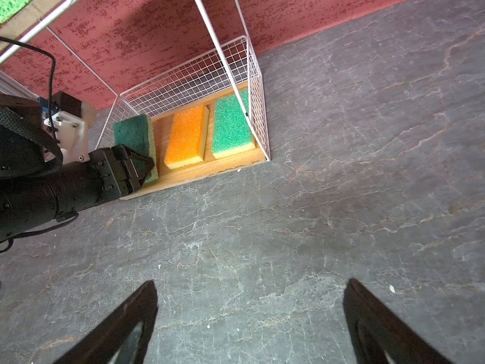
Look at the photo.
Would moving the gripper right in the camera's view bring it closer to the light green sponge at (x=5, y=11)?
No.
If I exchange the positions of the light green sponge at (x=5, y=11) and the orange sponge at (x=187, y=144), which way does the orange sponge at (x=187, y=144) travel in this photo, left or right?
Left.
